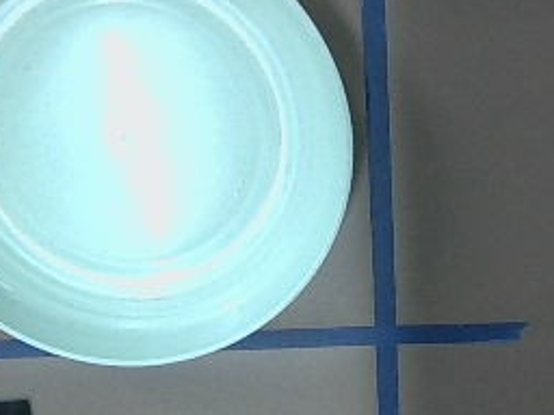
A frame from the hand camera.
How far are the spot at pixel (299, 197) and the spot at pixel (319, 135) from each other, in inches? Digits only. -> 1.1
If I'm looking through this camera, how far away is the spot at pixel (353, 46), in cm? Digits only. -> 42.0
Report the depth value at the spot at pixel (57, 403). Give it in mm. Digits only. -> 491
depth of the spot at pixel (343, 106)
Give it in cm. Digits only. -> 40.8
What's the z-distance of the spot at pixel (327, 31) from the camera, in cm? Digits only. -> 41.9
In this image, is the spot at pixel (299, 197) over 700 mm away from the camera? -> No.
